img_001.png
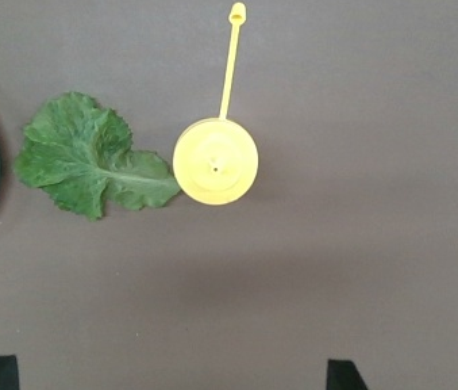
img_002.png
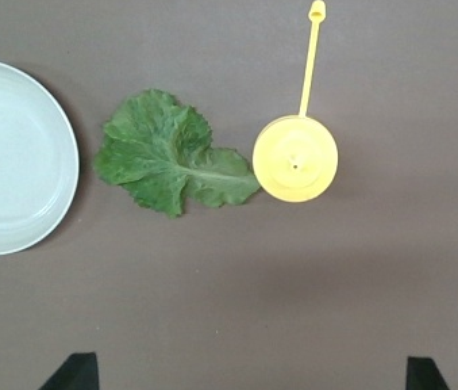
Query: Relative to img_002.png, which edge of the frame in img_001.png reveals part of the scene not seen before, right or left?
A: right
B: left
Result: A
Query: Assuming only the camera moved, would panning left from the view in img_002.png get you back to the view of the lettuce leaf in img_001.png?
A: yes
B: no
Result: B
